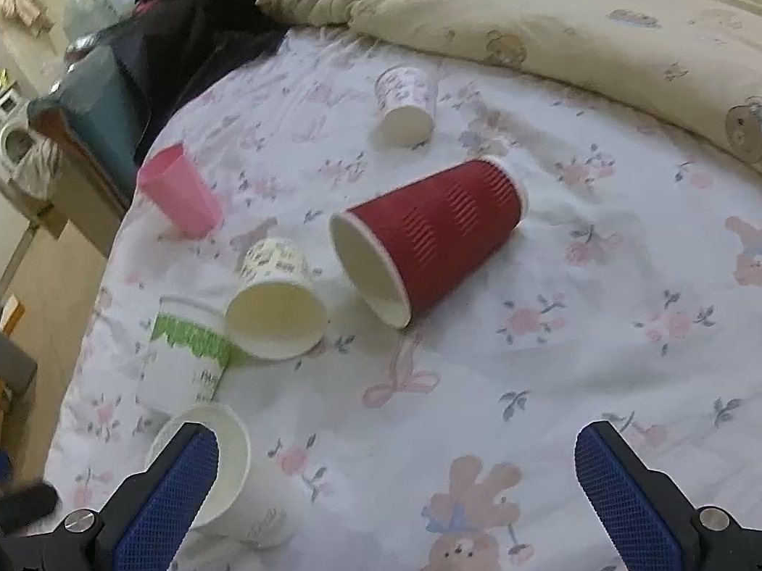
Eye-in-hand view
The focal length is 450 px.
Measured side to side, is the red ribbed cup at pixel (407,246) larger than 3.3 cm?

Yes

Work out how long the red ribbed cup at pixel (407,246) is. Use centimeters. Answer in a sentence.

In real life, the red ribbed cup at pixel (407,246) is about 13.8 cm long.

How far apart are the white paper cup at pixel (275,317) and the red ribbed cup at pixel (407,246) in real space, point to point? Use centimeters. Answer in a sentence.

The estimated distance from the red ribbed cup at pixel (407,246) to the white paper cup at pixel (275,317) is 10.6 cm.

